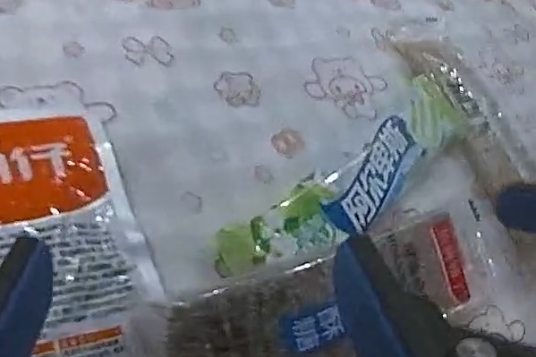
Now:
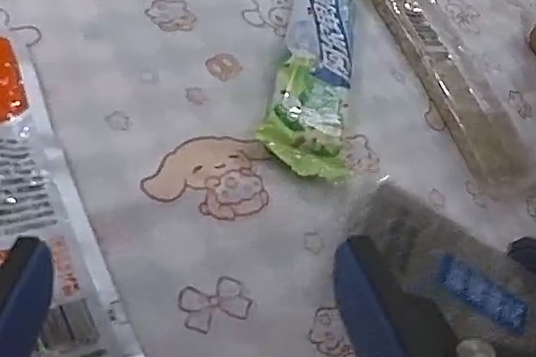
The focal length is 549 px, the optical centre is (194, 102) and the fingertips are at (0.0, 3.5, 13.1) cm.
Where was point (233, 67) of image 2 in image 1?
[297, 143]
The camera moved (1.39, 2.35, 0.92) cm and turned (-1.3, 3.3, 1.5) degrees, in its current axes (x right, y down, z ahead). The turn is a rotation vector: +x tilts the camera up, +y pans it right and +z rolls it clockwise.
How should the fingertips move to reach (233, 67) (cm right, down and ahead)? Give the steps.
Same point in image 1: (297, 143)
Lens distortion: small
Without the rotation = (297, 143) rotated by (1.3, -3.3, -1.5) degrees = (265, 128)
Shift in y = 128 - 67 = 61 px
Pixels from centre = 128 - 102 = 26 px
Depth = (focal length × move down - pixels from centre × move ahead) / shift = (549 × 2.35 - 26 × 0.92) / 61 = (1290.15 - 23.92) / 61 = 1266.23 / 61 = 20.8 cm
Right of the camera = (x - centre x) × depth / focal length = (233 - 194) × 20.8 / 549 = 1.5 cm
Down from the camera = (y - centre y) × depth / focal length = (67 - 102) × 20.8 / 549 = -1.3 cm
Offset = (right, down, depth) - fingertips = (1.5, -1.3, 20.8) - (0.0, 3.5, 13.1) = (1.5, -4.8, 7.7) cm
Would the fingertips close on that exact spot? no
